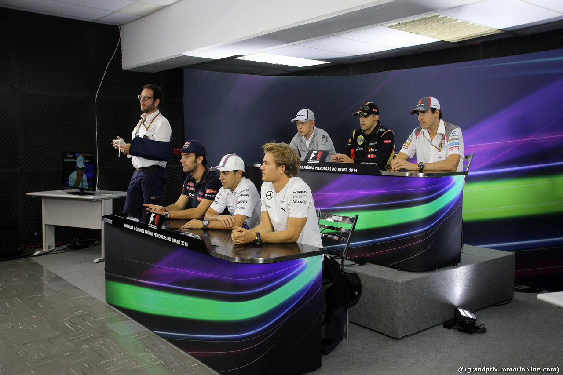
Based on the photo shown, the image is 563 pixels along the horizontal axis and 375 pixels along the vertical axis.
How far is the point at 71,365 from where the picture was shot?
255 cm

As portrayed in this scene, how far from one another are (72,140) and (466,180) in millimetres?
5031

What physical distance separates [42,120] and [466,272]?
526 cm

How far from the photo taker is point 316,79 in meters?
6.46

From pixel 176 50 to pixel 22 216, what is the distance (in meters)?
2.91

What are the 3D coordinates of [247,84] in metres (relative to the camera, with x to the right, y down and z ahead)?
(-0.48, -1.44, 6.13)

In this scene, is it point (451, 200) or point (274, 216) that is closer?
point (274, 216)

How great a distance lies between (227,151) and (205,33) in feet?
5.94

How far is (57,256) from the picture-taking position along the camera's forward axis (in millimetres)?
5168

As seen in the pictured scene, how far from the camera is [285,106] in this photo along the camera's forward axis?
6430 millimetres

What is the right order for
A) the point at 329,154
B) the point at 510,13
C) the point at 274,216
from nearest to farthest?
the point at 274,216 < the point at 510,13 < the point at 329,154

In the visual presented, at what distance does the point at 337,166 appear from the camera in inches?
153

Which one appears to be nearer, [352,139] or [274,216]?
[274,216]

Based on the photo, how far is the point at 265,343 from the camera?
7.54 ft

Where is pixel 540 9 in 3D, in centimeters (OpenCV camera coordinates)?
(231, -159, 390)

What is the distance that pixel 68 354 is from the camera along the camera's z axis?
106 inches

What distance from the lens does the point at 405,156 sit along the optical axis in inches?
156

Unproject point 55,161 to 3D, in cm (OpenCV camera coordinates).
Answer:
(-298, -35, 579)

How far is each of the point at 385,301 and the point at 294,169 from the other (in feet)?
3.88

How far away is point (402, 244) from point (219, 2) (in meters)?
3.00

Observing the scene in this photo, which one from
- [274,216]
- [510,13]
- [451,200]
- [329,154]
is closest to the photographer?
[274,216]

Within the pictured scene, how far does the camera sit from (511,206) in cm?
461

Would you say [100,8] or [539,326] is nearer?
[539,326]
